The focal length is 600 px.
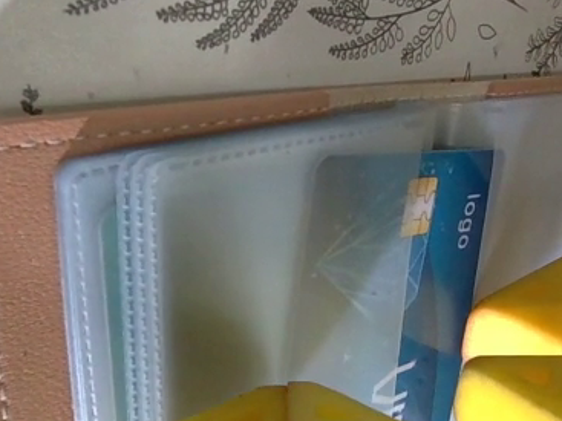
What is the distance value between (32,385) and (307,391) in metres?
0.039

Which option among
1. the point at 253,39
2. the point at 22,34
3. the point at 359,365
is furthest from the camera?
the point at 359,365

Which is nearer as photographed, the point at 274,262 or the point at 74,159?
the point at 74,159

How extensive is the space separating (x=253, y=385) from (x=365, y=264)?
3.0 centimetres

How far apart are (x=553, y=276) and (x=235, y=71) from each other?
0.086m

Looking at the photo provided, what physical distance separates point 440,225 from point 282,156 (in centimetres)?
4.5

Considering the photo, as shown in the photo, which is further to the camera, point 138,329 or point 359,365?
point 359,365

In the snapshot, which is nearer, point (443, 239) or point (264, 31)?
point (264, 31)

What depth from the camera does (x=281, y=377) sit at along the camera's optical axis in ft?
0.354

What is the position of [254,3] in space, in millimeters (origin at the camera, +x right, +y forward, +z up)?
(-4, 89, 31)

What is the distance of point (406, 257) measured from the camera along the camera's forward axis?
0.120 meters

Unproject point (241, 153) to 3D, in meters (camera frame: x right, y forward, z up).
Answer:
(-0.006, 0.091, 0.009)

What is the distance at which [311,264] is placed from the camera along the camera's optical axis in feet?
0.345

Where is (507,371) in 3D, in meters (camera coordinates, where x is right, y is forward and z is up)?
(0.040, 0.105, -0.028)

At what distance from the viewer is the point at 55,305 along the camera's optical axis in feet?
0.268

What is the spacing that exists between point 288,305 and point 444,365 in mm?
51

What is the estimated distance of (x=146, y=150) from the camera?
0.271 ft

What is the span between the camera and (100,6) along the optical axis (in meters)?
0.075

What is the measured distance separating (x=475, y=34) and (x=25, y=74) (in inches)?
3.58

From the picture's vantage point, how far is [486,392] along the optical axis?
10.6cm

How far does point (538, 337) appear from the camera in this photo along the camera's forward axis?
12.4cm

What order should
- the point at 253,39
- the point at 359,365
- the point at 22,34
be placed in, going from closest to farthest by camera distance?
the point at 22,34 < the point at 253,39 < the point at 359,365

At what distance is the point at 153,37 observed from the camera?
3.16 inches
